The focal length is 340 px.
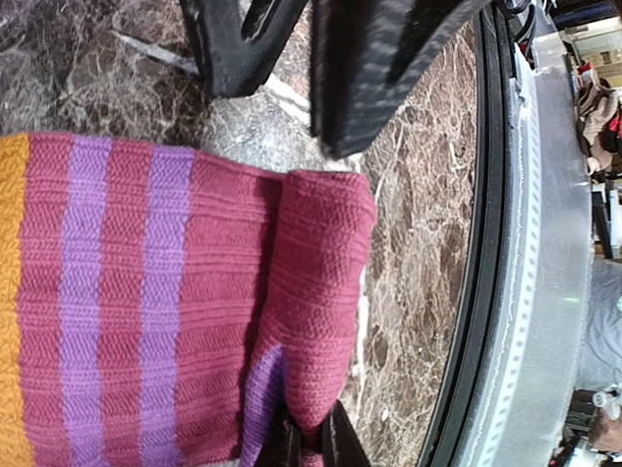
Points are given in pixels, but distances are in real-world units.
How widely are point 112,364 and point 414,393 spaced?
0.132 m

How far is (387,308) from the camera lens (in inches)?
5.13

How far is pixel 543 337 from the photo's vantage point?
10.36 inches

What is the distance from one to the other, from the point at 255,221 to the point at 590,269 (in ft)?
2.096

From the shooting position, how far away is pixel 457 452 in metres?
0.173

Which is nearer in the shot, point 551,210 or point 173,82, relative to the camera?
point 173,82

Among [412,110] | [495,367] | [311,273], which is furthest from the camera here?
[495,367]

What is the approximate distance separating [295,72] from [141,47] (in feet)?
0.171

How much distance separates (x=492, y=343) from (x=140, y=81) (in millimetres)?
230

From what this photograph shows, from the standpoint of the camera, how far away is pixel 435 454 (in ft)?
0.519

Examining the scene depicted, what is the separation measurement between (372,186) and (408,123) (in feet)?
0.132

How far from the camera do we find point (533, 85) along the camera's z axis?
0.272 meters

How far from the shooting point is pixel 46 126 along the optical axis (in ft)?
0.206

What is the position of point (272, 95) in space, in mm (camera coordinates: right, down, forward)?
(-12, -44, 102)

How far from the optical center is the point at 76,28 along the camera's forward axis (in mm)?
65

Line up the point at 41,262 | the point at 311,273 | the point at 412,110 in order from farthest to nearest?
the point at 412,110, the point at 311,273, the point at 41,262

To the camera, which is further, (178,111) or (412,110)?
(412,110)

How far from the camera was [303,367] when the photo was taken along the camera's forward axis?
0.078m

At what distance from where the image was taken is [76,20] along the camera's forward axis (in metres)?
0.064

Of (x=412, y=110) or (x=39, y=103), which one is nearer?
(x=39, y=103)

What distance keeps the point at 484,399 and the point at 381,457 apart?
9.9 centimetres

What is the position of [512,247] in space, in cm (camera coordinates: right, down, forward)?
(13.9, 0.9, 20.5)

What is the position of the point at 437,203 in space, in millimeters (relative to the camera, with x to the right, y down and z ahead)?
(61, -15, 153)
